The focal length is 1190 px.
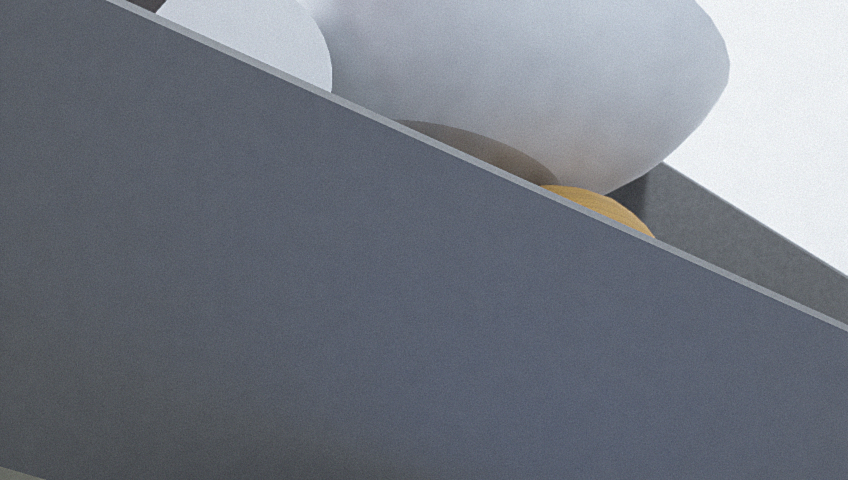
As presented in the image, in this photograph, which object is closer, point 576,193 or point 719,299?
point 719,299

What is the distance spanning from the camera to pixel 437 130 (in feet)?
1.010

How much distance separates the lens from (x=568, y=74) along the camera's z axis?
0.291m

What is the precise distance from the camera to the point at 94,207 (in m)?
0.180

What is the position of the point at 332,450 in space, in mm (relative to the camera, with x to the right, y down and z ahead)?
(-16, 36, 203)

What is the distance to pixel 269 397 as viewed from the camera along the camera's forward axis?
0.647ft

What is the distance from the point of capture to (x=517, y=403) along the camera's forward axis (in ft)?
0.686

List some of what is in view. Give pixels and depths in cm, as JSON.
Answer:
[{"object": "bowl", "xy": [534, 78], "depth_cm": 29.1}]

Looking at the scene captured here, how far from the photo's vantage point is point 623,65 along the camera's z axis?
0.294m

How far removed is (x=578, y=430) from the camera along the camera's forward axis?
21.4cm

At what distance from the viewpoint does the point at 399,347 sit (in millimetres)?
200

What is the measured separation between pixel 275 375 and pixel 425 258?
0.031 metres

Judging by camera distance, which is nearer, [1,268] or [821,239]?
[1,268]

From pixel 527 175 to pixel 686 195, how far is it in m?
0.143

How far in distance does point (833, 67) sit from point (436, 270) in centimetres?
306.1

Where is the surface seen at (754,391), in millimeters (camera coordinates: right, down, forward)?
(61, 28, 221)

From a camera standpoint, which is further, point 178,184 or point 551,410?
point 551,410

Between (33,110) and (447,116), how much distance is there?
0.143 metres
